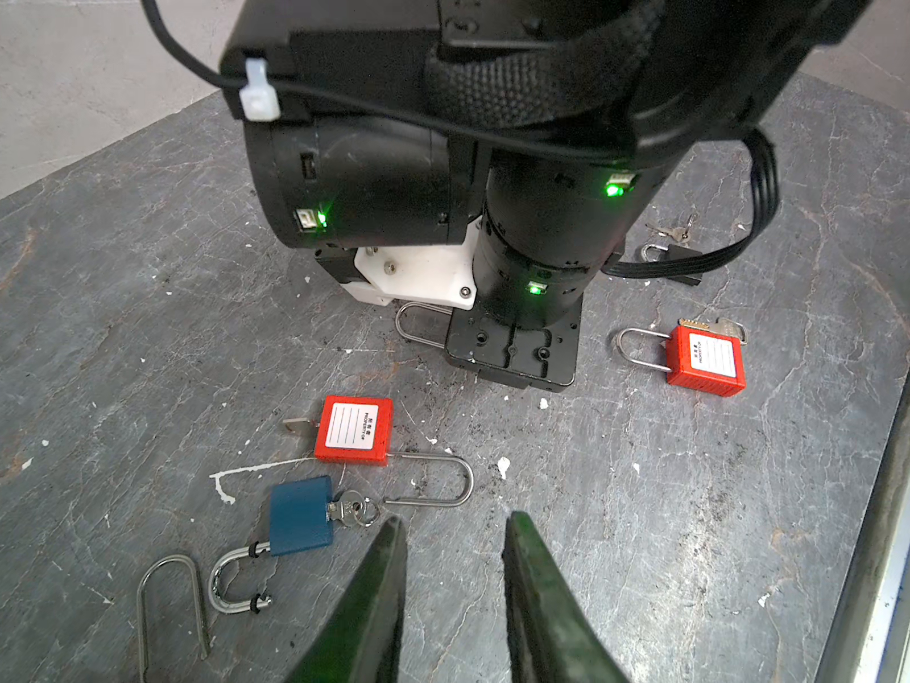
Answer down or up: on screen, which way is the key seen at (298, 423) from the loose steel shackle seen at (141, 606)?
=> Up
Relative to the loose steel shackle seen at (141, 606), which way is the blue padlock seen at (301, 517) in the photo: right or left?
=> Right
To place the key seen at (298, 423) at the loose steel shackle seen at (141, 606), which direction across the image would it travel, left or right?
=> Left
